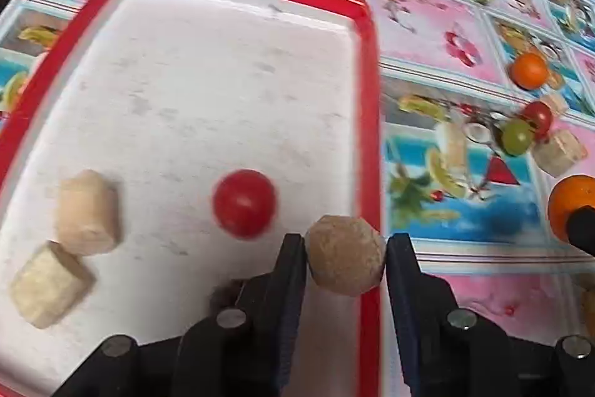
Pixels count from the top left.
- less depth (the tan round fruit vs the tomato): tan round fruit
- width of the tomato in scene (centimetres): 3.0
- estimated 3D distance, the tomato near (x=245, y=203) to the tan round fruit near (x=345, y=253) (centimetres): 7.2
